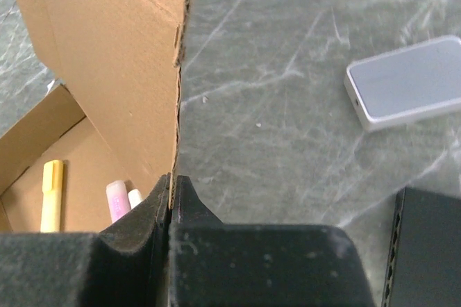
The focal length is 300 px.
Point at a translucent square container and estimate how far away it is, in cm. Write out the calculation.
Location: (412, 80)
Opposite edges: (404, 47), (422, 119)
Size in pixels = √((422 − 404)² + (119 − 47)²) = 74 px
Real size ≈ 7.5 cm
Distance from the camera = focal length × real size ÷ size in pixels = 300 × 7.5 ÷ 74 = 30.4 cm
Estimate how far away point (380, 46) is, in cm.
33.1
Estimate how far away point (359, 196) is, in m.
0.282
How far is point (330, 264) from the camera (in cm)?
3.1
